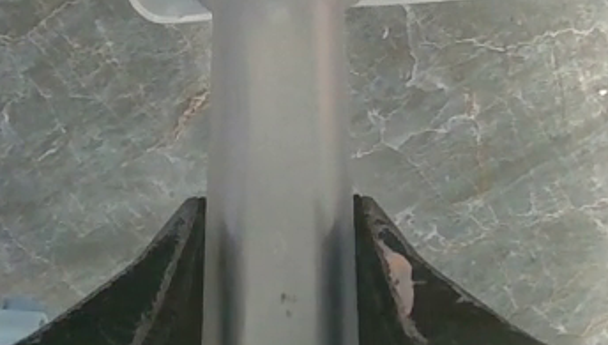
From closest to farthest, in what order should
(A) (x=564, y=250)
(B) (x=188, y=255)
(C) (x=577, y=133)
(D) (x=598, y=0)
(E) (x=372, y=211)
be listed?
(B) (x=188, y=255), (E) (x=372, y=211), (D) (x=598, y=0), (C) (x=577, y=133), (A) (x=564, y=250)

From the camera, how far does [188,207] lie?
0.136 metres

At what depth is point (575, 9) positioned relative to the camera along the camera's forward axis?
9.75 inches

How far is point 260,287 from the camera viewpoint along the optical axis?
0.390 ft

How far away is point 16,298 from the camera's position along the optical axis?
30.2cm

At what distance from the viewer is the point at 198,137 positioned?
0.880 feet

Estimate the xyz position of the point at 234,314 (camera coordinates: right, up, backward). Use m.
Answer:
(-0.011, -0.021, -0.118)

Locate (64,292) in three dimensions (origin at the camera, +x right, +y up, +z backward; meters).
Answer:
(-0.094, -0.047, -0.301)

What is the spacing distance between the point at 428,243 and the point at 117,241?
117 millimetres

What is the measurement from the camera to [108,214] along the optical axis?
11.18 inches

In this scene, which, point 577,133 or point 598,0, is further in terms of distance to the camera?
point 577,133

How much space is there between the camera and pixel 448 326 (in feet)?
0.285

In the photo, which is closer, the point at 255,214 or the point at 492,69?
the point at 255,214

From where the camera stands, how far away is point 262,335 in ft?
0.383

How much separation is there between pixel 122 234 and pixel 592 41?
7.10 inches

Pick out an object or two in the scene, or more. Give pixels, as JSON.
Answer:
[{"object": "clear plastic scoop", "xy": [278, 96]}]

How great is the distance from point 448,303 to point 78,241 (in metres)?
0.220

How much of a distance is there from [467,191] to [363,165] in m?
0.040
